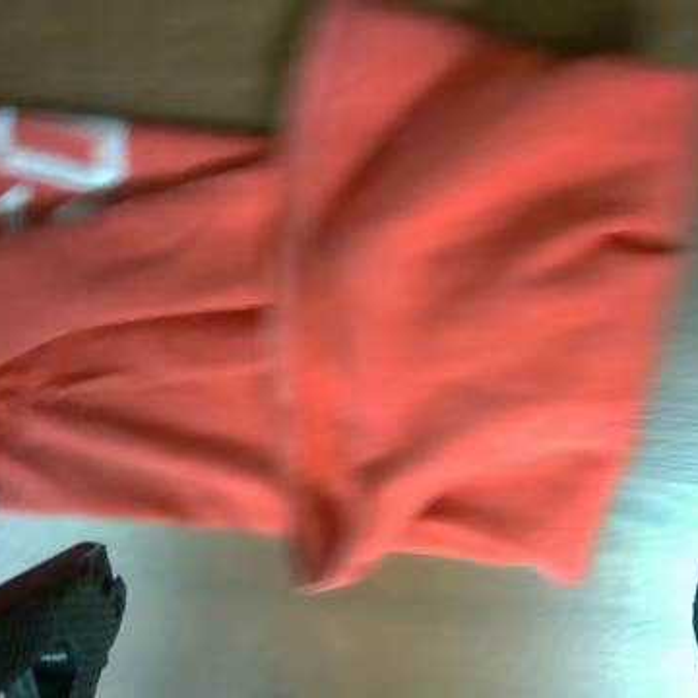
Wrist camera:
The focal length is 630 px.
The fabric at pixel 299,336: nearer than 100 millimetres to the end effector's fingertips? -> no
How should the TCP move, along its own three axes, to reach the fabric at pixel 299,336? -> left 42 millimetres, down 24 millimetres, forward 147 millimetres
